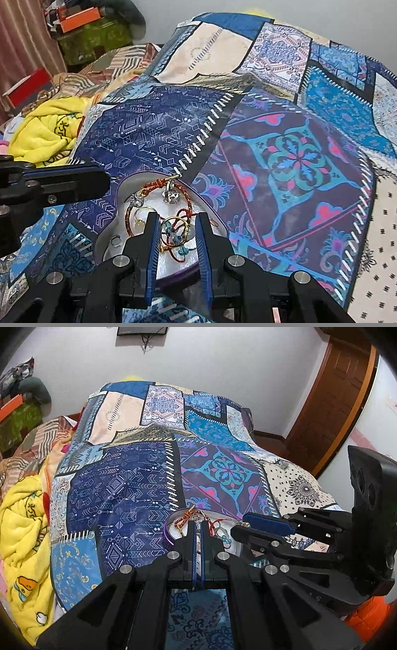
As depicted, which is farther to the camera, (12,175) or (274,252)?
(274,252)

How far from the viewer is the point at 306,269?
0.16 meters

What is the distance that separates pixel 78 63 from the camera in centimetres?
139.3

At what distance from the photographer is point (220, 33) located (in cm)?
56.0

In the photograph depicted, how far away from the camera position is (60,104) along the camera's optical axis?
443 millimetres

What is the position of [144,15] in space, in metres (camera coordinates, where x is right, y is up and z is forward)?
(-0.382, 1.140, 1.373)

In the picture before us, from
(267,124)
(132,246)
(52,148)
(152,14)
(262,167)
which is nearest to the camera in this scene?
(132,246)

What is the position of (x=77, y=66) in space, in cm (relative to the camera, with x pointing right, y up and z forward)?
(-95.1, 77.6, 142.8)

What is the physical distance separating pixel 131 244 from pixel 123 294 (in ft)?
0.09

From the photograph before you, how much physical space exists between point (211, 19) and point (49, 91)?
820 millimetres

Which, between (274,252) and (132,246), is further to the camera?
(274,252)

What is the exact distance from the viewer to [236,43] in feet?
1.82

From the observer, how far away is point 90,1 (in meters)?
1.06

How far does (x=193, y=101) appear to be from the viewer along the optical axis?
10.97 inches

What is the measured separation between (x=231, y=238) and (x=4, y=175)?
0.590ft

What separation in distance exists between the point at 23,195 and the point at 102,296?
5.7cm

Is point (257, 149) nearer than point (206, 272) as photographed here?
No

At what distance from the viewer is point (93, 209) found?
0.20 m

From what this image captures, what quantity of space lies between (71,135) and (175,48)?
34.6cm

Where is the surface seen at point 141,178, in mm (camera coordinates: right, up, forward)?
(-50, -14, 185)

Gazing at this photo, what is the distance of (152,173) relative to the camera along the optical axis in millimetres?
186

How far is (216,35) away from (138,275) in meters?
0.64

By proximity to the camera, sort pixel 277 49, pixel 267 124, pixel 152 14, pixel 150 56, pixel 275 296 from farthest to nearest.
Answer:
pixel 152 14, pixel 150 56, pixel 277 49, pixel 267 124, pixel 275 296
